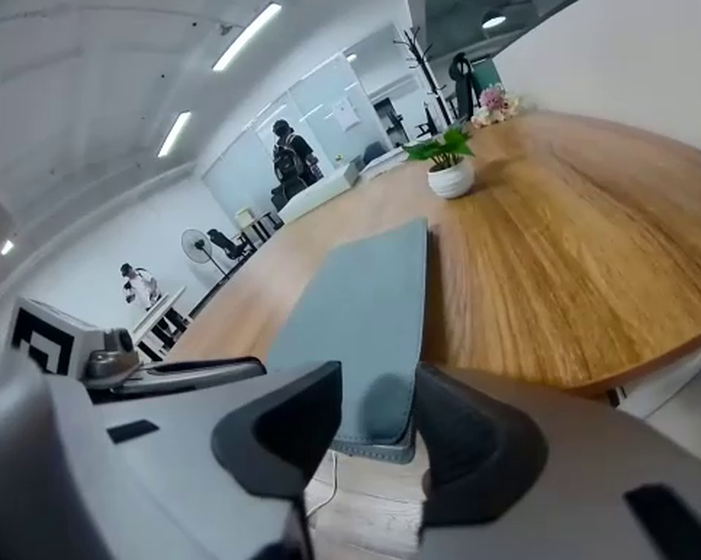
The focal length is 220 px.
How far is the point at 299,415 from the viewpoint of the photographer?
73mm

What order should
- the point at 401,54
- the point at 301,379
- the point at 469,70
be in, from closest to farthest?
the point at 301,379 < the point at 469,70 < the point at 401,54

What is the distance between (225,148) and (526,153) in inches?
199.46

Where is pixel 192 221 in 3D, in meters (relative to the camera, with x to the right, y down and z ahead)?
(-3.513, -1.200, 4.285)

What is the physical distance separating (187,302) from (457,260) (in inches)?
200.86

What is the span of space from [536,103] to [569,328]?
70.7 centimetres

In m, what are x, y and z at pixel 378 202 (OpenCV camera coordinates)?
(0.053, -0.154, 0.415)

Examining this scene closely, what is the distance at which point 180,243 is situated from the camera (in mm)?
4056

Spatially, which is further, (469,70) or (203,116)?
(203,116)

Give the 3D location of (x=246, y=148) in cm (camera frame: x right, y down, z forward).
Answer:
(-208.6, -246.3, 366.6)

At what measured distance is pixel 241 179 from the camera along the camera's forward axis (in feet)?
13.40

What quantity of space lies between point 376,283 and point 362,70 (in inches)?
165.40

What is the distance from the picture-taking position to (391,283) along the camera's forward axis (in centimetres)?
17.9

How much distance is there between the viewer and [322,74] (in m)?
2.59

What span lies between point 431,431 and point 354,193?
0.60 metres

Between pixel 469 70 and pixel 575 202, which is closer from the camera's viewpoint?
pixel 575 202

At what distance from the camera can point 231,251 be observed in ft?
14.81

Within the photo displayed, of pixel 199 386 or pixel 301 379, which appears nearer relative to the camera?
pixel 301 379

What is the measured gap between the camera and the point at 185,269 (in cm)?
406.8

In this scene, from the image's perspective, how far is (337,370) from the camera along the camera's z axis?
0.10 m

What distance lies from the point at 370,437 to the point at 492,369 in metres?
0.07

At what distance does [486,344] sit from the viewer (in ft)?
0.35

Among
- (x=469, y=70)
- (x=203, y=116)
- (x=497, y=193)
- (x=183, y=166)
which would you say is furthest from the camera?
(x=183, y=166)
